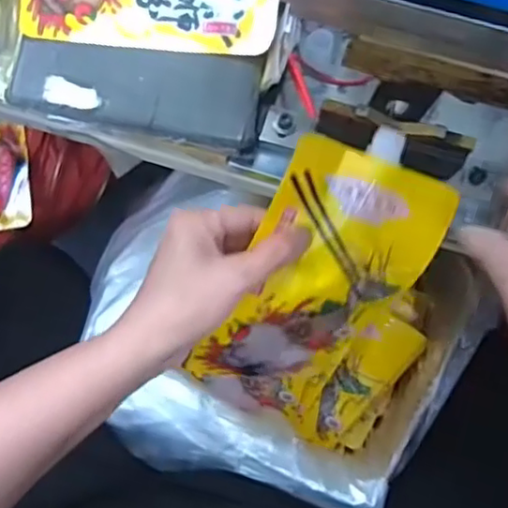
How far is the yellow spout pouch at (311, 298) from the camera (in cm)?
40.0
